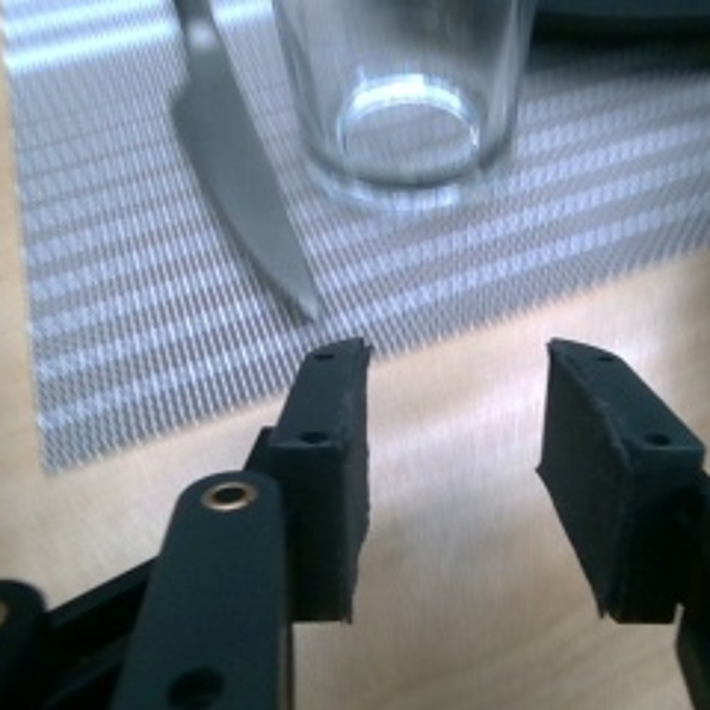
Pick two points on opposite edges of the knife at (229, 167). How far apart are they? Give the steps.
Physical span ≈ 1.9 cm
Endpoints: (199, 179), (265, 154)
Apparent span = √((265 - 199)² + (179 - 154)²) = 71 px
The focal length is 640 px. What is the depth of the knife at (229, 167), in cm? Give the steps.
Distance from the camera = focal length × physical span / apparent span = 640 × 1.9 / 71 = 17.1 cm
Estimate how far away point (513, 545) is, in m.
0.118
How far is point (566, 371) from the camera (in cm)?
9.0
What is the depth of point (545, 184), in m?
0.170
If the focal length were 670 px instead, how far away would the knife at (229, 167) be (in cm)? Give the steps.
Distance from the camera = focal length × physical span / apparent span = 670 × 1.9 / 71 = 17.9 cm
